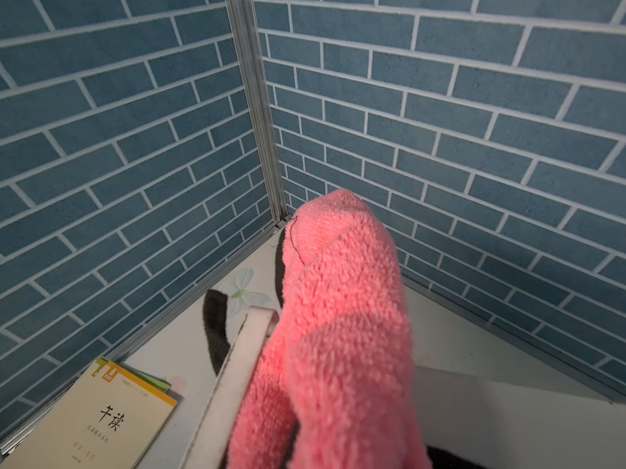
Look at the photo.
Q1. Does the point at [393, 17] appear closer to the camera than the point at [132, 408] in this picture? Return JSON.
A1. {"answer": true}

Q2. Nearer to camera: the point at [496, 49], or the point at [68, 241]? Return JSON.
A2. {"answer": "point at [496, 49]"}

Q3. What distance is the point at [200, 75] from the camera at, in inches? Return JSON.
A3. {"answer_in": 19.3}

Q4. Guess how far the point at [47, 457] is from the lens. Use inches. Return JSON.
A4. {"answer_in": 15.7}

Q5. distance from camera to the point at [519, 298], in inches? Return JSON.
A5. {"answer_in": 17.8}

